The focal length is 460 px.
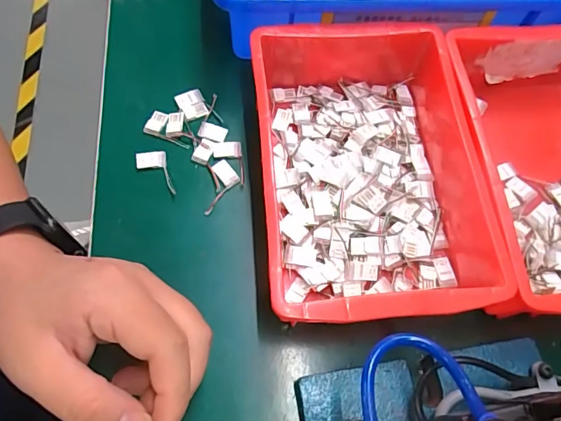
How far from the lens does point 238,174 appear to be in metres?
0.327

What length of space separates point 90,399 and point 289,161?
190 mm

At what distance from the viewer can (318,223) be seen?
300 millimetres

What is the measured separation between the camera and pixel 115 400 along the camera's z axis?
21.0 centimetres

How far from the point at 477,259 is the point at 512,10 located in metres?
0.173

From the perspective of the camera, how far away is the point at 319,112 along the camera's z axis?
13.30 inches

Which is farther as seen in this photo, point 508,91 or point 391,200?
point 508,91

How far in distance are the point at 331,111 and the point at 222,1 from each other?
4.18 inches

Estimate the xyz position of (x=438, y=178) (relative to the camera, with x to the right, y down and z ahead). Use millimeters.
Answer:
(110, -22, 321)

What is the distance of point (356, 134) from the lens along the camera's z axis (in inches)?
12.86

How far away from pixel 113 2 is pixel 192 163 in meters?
0.160

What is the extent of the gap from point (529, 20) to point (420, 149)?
117 millimetres

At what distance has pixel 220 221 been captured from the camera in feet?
1.032

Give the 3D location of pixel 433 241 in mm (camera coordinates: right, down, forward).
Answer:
(103, 21, 308)

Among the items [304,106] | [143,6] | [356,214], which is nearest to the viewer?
[356,214]

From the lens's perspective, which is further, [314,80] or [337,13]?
[314,80]

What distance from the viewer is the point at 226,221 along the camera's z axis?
31.5cm

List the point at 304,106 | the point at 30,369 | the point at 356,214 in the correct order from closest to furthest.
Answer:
the point at 30,369, the point at 356,214, the point at 304,106

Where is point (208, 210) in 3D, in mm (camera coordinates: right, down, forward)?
(-49, 0, 315)

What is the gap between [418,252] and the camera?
11.84 inches

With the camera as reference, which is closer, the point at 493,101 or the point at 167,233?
the point at 167,233

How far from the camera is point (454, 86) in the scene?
0.302 meters

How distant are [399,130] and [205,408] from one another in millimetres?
226
